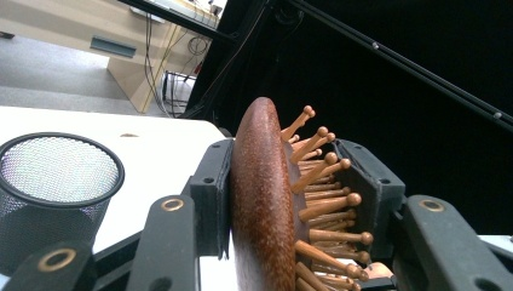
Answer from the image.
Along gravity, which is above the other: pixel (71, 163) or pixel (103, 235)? Pixel (71, 163) is higher.
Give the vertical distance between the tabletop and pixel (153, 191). It's 0.0 cm up.
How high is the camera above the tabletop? It's 26.9 cm up.
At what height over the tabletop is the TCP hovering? I'd estimate 22.1 cm.
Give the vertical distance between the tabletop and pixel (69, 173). Its height is 7.9 cm.
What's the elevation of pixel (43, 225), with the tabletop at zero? Its height is 7.0 cm.
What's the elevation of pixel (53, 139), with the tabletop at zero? Its height is 10.1 cm.
